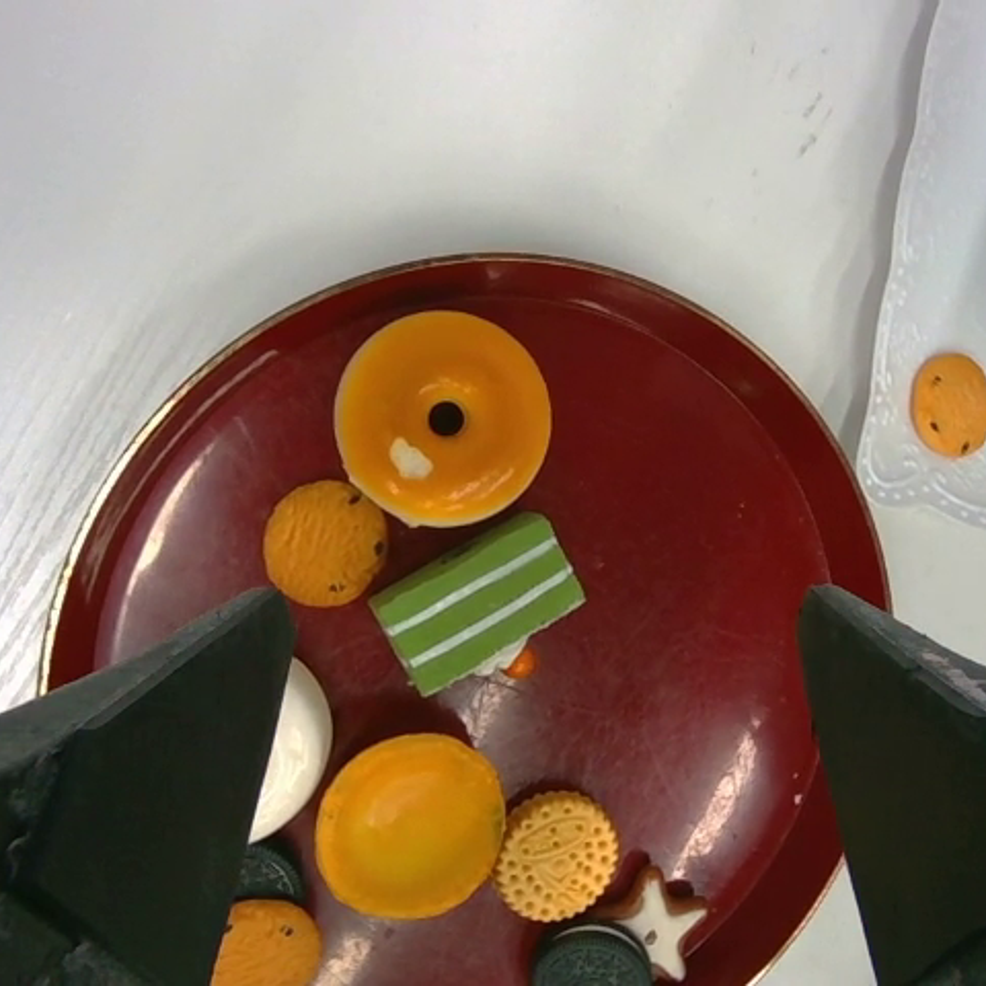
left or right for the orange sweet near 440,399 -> left
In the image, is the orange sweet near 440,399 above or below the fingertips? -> above
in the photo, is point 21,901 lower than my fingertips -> yes
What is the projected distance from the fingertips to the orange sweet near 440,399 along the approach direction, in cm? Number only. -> 12
